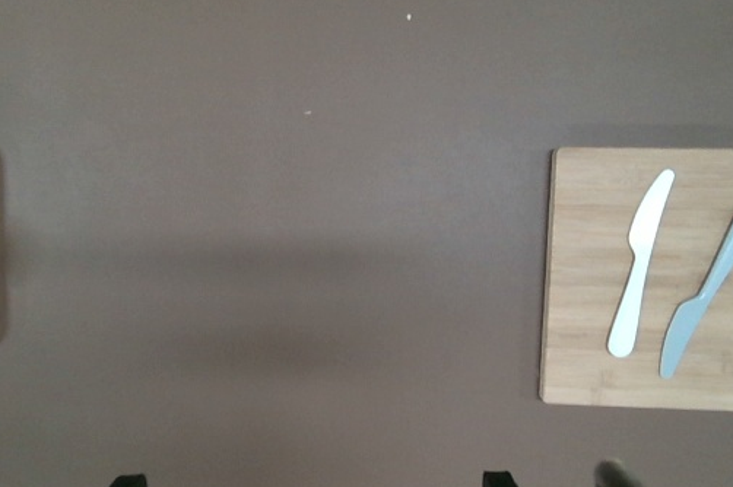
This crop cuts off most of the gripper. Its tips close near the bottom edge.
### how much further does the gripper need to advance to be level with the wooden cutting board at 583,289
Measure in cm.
Roughly 35.5 cm ahead of the tips.

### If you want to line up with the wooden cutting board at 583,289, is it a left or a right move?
Right, I think.

